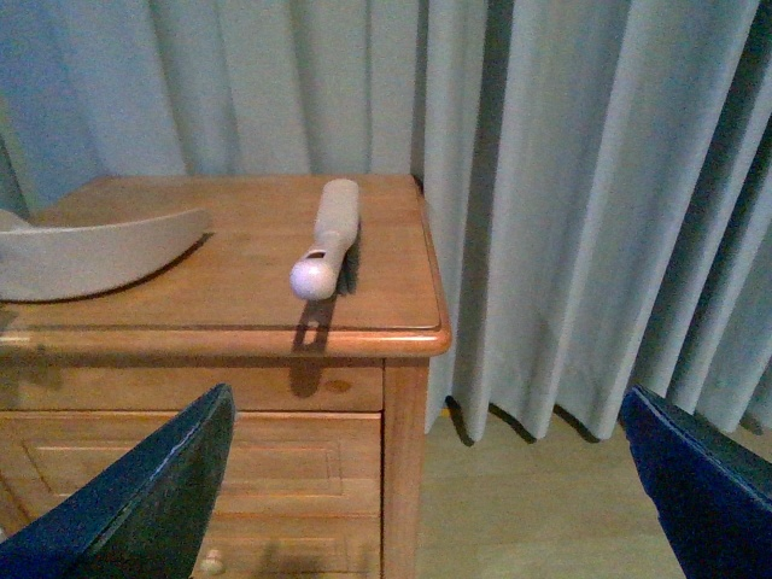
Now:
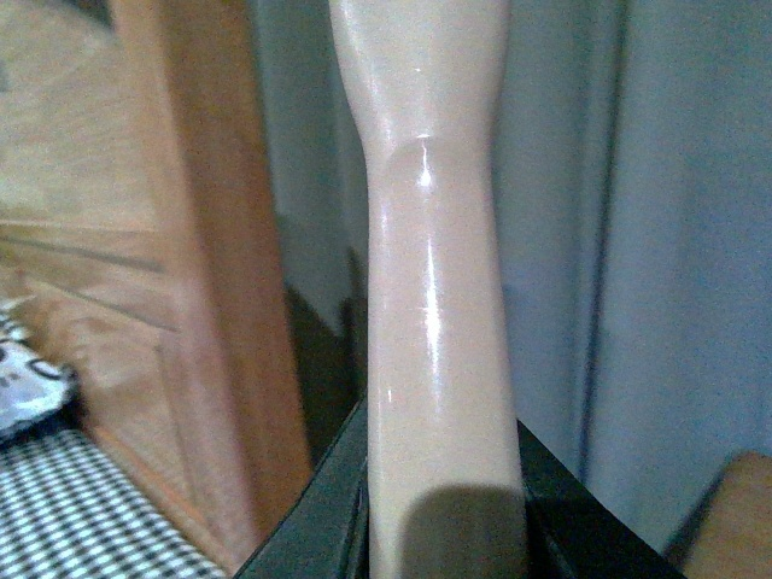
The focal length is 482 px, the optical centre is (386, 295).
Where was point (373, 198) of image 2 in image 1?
moved
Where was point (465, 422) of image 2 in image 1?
moved
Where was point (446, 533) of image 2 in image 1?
moved
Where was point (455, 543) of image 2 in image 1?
moved
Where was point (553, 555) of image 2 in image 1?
on the gripper
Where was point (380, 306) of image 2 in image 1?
moved
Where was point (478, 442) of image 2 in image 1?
moved
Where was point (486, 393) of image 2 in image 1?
moved
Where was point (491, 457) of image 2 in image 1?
moved
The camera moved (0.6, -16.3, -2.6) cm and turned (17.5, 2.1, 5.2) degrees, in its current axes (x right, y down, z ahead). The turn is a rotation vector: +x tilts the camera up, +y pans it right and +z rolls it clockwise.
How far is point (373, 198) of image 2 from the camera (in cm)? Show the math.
Same point in image 1: it moved, so can't triangulate
Depth by eye ≈ 9.0 cm
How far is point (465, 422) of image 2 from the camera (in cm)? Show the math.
Same point in image 1: it moved, so can't triangulate
Depth by eye ≈ 7.0 cm
